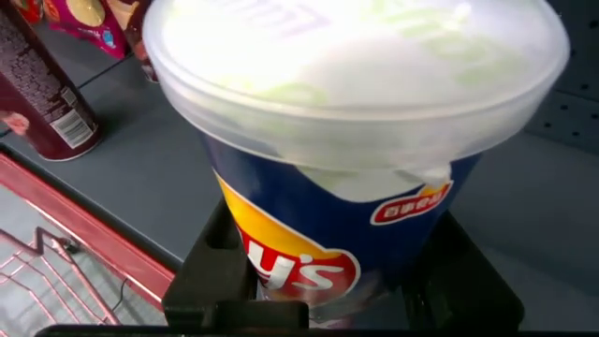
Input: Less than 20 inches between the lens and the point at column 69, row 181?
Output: yes
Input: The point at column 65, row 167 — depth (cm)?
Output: 30.1
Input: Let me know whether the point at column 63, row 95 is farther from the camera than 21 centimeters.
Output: yes
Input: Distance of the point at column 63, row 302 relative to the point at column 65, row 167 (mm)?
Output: 1077
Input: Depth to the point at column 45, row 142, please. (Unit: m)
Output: 0.283
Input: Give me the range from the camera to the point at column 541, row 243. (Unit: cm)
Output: 24.8
